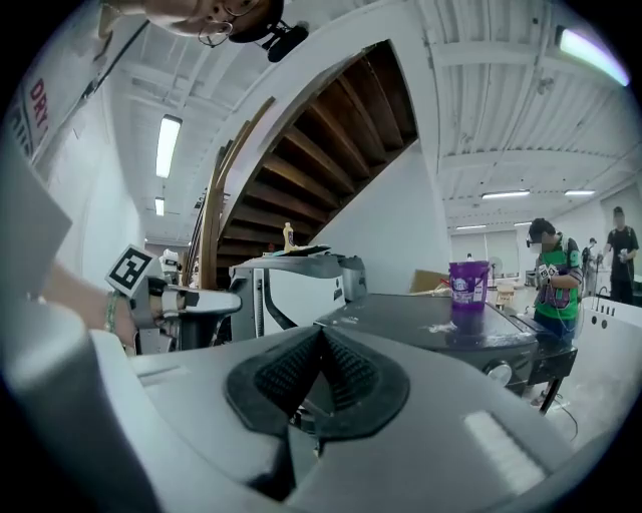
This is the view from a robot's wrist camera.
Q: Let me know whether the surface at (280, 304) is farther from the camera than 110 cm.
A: no
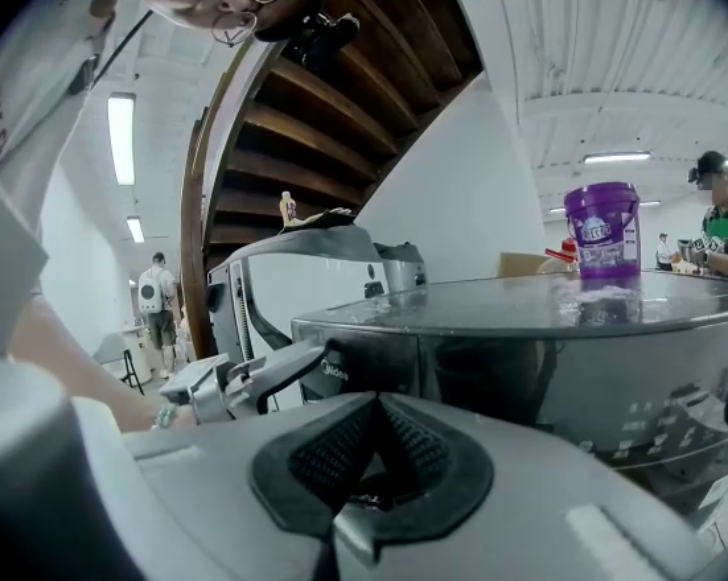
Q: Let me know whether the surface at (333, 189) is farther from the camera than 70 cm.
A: yes
